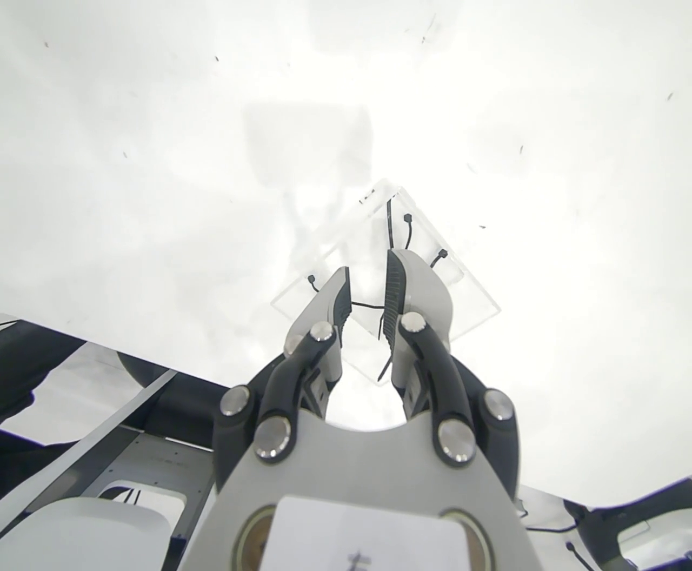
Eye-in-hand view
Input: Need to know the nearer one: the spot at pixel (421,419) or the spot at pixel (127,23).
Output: the spot at pixel (421,419)
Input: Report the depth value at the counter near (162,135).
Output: approx. 13.2 cm
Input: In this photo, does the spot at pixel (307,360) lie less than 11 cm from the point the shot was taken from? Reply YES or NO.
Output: YES
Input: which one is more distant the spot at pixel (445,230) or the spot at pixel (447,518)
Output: the spot at pixel (445,230)
